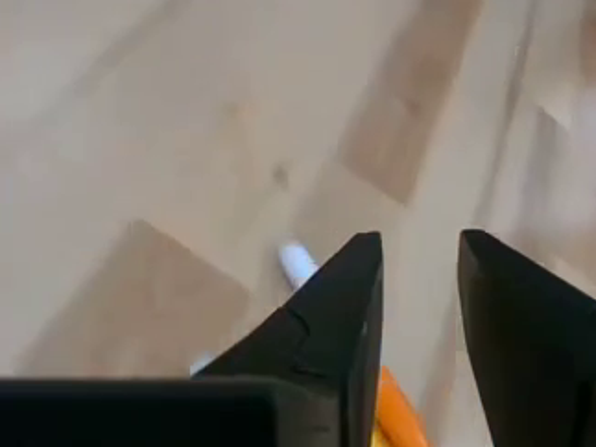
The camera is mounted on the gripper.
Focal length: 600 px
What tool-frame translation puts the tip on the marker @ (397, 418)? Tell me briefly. It's 1 millimetre to the left, 95 millimetres down and 61 millimetres forward.
